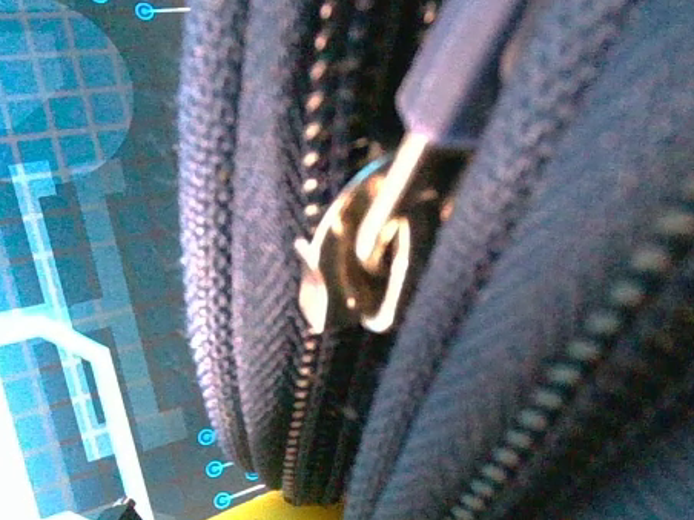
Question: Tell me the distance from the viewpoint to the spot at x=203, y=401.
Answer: 63.6 centimetres

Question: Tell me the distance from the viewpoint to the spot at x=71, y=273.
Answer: 59.6 centimetres

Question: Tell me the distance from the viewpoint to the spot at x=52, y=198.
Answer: 59.2 centimetres

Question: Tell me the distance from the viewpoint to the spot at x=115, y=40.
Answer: 61.3 centimetres

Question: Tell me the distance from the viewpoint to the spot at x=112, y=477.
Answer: 60.4 centimetres

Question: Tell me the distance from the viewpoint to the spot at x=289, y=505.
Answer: 7.8 centimetres

